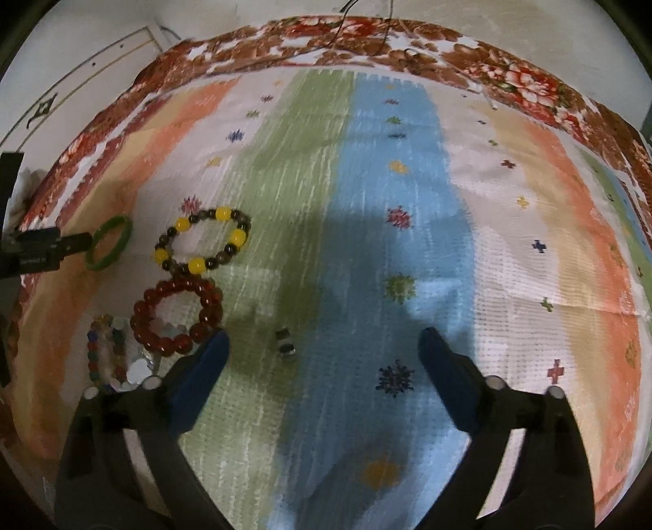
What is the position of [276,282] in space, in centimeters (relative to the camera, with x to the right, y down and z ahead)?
(-3.4, 1.3, 16.9)

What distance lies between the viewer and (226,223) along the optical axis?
0.648ft

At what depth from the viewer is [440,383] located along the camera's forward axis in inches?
3.30

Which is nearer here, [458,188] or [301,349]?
[301,349]

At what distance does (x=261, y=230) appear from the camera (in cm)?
19.1

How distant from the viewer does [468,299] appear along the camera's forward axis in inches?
5.85

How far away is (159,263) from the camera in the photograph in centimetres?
17.4

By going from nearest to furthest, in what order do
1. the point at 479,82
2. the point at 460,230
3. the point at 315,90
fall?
the point at 460,230 < the point at 315,90 < the point at 479,82

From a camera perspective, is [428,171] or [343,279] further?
[428,171]

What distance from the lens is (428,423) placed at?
11.3 cm

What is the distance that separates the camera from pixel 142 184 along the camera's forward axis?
0.234 metres

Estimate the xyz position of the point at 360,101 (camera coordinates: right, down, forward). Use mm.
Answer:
(48, -228, 296)

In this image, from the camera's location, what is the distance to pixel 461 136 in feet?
0.838

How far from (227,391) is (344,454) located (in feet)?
0.262

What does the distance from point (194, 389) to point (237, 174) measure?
20.8 cm

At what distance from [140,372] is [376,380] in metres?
0.159
